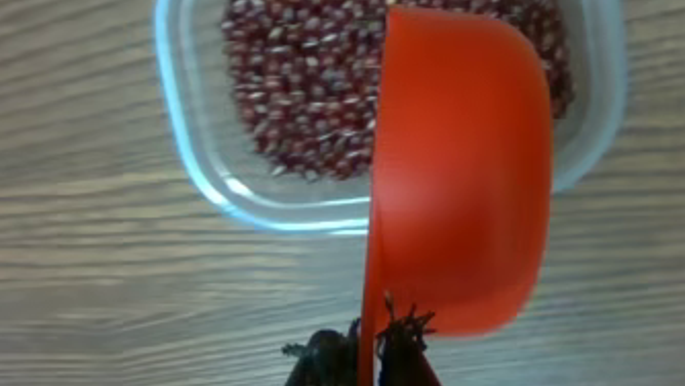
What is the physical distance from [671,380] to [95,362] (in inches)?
11.18

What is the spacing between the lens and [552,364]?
31.6 cm

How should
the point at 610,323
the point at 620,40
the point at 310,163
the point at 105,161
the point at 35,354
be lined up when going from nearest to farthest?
the point at 620,40 → the point at 310,163 → the point at 610,323 → the point at 105,161 → the point at 35,354

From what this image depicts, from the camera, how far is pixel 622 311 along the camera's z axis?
0.996 feet

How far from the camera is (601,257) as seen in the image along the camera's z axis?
0.982ft

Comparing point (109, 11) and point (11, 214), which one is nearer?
point (109, 11)

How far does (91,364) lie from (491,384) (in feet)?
0.669

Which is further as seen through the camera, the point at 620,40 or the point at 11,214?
the point at 11,214

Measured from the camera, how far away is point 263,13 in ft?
0.846

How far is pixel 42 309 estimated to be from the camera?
35.9 cm

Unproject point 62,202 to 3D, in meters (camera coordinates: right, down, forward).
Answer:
(-0.139, 0.004, 0.342)

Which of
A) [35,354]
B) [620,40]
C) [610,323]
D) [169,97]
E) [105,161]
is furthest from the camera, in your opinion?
[35,354]

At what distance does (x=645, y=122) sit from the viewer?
281 mm

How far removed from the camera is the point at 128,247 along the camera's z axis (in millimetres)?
341

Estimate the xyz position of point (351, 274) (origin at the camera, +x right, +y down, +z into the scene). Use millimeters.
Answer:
(5, 38, 323)

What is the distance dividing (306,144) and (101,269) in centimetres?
14.6

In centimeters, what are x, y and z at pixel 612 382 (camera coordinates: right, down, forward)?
(12.6, 8.8, 31.3)

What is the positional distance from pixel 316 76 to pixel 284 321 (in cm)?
13.3

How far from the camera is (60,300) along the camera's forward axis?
1.167ft

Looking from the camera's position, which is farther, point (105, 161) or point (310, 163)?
point (105, 161)

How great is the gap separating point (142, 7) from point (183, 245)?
0.380ft

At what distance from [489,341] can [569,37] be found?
151 millimetres

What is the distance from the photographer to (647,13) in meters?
0.269
